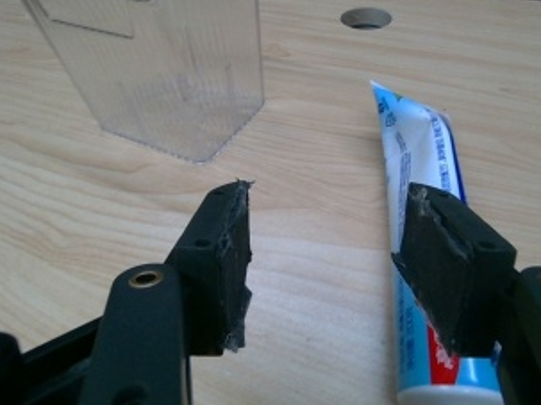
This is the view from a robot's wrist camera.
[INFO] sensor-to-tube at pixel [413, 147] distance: 8 inches
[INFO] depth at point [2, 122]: 12 inches
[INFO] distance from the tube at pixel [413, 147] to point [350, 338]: 4 inches
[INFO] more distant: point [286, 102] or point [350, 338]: point [286, 102]
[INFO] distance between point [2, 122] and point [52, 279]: 7 inches
